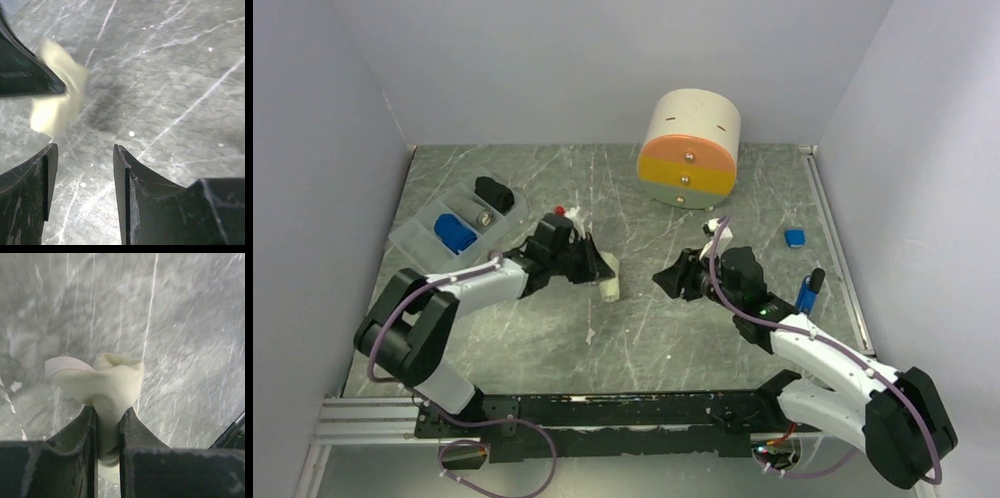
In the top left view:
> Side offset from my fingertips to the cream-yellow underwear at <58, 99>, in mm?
34 millimeters left.
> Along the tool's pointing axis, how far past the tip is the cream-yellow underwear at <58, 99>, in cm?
9.7 centimeters.
